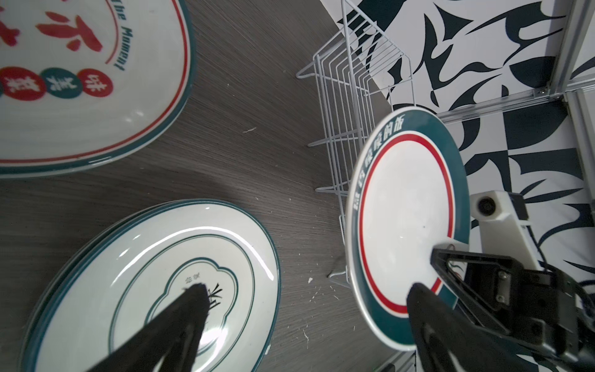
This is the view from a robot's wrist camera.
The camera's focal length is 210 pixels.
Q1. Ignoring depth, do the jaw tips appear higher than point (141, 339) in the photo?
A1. yes

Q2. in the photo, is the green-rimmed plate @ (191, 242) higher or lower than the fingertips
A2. higher

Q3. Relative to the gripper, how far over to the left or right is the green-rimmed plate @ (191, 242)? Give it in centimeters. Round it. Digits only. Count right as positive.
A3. -9

